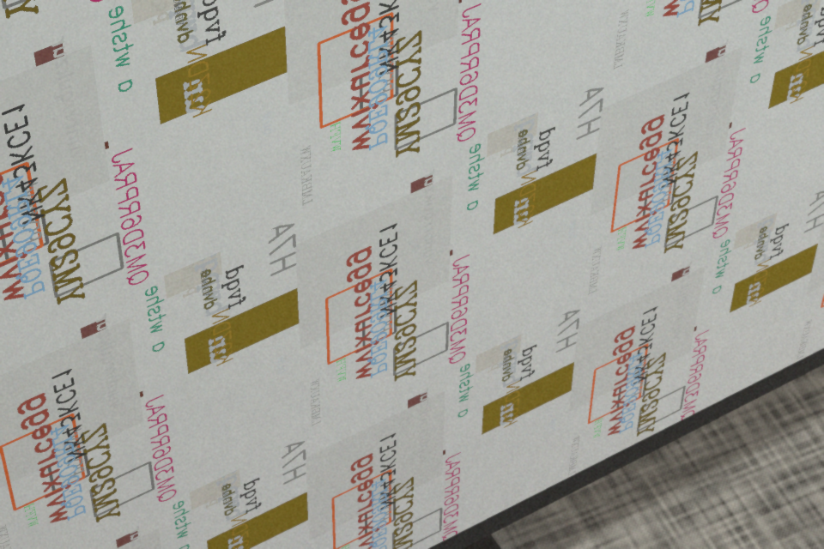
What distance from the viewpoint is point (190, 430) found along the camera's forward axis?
560mm

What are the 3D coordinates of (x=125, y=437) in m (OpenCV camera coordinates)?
(-0.070, 0.040, 0.547)

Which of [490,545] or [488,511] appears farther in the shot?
[490,545]

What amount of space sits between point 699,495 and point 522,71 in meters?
0.345

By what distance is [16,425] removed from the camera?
0.520 metres

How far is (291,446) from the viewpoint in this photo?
1.935 ft

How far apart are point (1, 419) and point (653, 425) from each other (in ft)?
0.808

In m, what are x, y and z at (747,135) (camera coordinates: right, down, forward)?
(0.091, -0.038, 0.605)

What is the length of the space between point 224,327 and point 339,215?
3.9 cm

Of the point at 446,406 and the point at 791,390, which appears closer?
the point at 446,406

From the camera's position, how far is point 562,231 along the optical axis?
589 millimetres

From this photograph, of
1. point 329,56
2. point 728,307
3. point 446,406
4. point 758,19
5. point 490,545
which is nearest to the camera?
point 329,56

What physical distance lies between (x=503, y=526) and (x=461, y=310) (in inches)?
4.74

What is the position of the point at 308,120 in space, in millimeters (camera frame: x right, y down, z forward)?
(-23, -35, 501)

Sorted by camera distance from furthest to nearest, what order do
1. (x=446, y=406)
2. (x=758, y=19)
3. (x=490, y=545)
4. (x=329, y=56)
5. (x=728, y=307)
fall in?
(x=490, y=545) → (x=728, y=307) → (x=446, y=406) → (x=758, y=19) → (x=329, y=56)

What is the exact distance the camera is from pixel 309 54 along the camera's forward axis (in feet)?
1.593

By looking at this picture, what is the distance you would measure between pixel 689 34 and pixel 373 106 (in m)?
0.094

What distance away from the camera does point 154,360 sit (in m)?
0.532

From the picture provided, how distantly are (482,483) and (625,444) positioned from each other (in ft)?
0.184

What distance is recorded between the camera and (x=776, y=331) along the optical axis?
27.32 inches

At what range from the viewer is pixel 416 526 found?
65.6 cm

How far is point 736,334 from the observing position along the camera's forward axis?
26.81 inches
